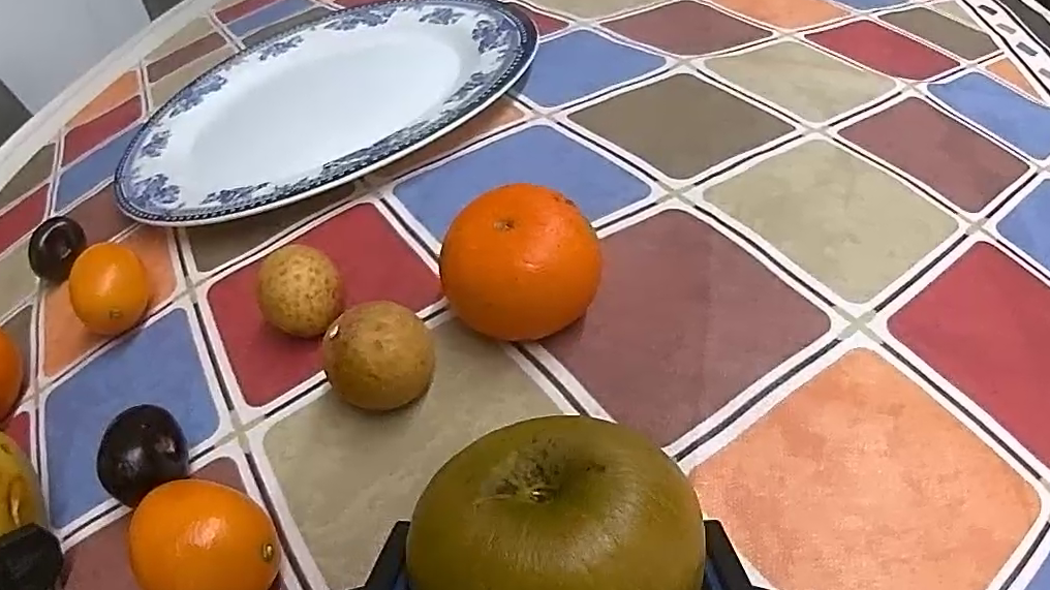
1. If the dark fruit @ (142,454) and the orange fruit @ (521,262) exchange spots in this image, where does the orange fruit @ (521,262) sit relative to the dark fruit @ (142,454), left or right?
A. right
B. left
B
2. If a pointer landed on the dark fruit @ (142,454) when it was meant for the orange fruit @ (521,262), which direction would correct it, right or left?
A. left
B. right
B
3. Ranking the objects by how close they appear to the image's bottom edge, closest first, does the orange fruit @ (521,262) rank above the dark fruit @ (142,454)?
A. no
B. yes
A
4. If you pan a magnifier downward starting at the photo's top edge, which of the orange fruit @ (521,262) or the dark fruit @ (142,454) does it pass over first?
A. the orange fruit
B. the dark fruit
A
